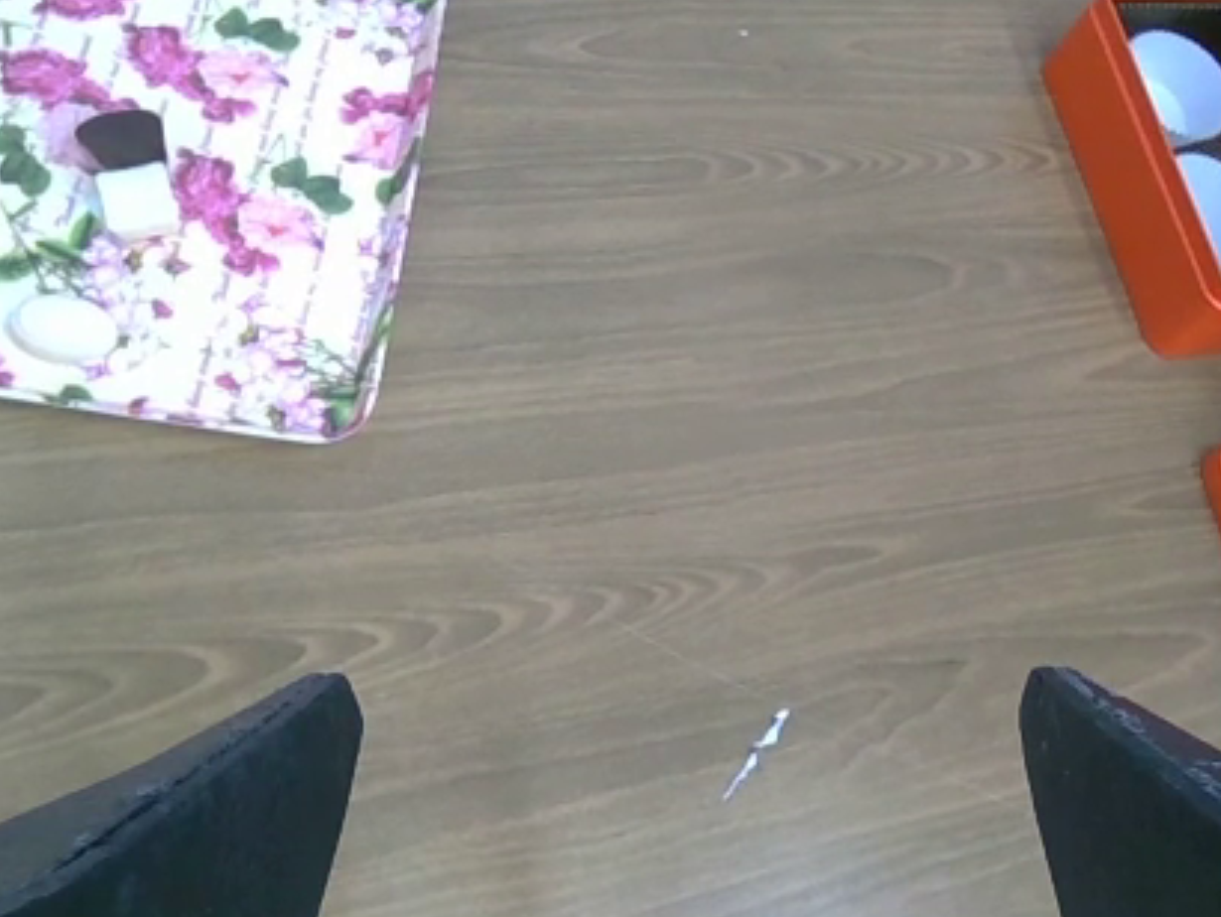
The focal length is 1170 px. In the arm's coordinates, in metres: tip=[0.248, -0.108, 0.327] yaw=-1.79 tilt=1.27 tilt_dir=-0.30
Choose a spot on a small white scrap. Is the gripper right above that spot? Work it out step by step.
Small white scrap: pixel (784, 716)
Where the gripper would land: (481, 908)
Gap right in the image ~ 0.120 m
Gap up in the image ~ 0.080 m
Image right, in the arm's axes = (cos(yaw), sin(yaw)) = (cos(-1.79), sin(-1.79)) = (-0.217, -0.976)
Image up, in the arm's axes = (-sin(yaw), cos(yaw)) = (0.976, -0.217)
Move = gap right * image right + gap up * image up = 0.120 * (-0.217, -0.976) + 0.080 * (0.976, -0.217) = (0.052, -0.134) m
Target = tip + move = (0.248, -0.108) + (0.052, -0.134) = (0.300, -0.242) m
Distance to move = sqrt(0.052**2 + (-0.134)**2) = 0.144 m
Lined up (within 0.02 m)? 0.144 >= 0.02, so no
